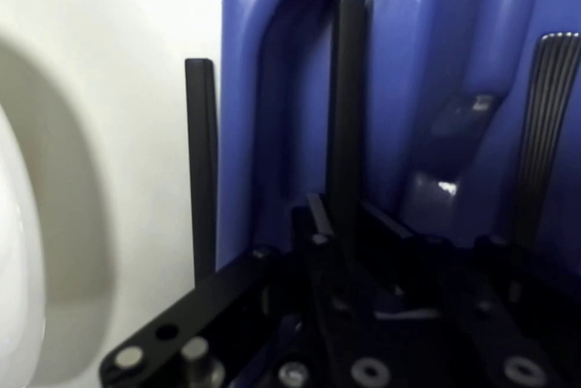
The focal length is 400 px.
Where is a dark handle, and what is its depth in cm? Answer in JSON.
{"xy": [349, 84], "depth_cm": 14.2}
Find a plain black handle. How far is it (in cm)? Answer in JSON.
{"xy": [201, 159], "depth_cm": 17.2}
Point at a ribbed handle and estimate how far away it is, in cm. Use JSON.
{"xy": [552, 101], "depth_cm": 13.8}
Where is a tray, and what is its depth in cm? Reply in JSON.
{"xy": [391, 54], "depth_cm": 14.4}
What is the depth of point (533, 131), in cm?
14.3
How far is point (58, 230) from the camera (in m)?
0.204
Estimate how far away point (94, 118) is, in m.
0.181
